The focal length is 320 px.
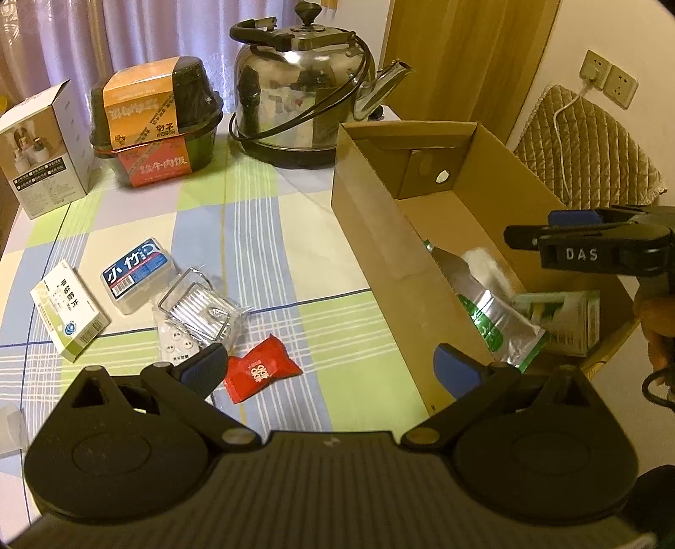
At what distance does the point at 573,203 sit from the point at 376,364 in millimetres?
682

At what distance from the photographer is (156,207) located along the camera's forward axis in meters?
0.398

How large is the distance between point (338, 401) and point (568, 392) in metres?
0.228

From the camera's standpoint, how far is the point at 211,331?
27.8 cm

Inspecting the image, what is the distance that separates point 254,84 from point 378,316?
0.352 metres

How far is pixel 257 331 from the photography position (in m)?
0.309

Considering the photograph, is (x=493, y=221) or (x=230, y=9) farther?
(x=230, y=9)

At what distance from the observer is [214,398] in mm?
261

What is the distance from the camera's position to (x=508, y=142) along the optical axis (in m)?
0.840

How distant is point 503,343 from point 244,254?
0.953 feet

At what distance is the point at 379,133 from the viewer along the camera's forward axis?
1.121 ft

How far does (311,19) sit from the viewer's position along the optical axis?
0.351 m

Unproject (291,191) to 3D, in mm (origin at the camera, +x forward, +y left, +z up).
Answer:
(437, 57, 110)

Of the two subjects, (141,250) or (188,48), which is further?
(188,48)

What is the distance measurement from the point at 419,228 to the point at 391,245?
0.162m

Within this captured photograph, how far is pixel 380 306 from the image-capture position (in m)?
0.335

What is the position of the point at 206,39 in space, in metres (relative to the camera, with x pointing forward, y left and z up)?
(1.010, 0.538, 0.992)

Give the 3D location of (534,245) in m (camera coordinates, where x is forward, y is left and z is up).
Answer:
(0.191, -0.144, 0.017)

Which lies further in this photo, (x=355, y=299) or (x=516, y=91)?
(x=516, y=91)

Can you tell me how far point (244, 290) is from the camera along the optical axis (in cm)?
33.6

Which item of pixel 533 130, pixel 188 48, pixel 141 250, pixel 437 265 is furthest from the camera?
pixel 188 48

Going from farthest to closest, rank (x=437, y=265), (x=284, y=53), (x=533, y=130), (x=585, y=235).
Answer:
(x=533, y=130)
(x=284, y=53)
(x=437, y=265)
(x=585, y=235)

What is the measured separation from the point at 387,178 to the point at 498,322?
252 millimetres
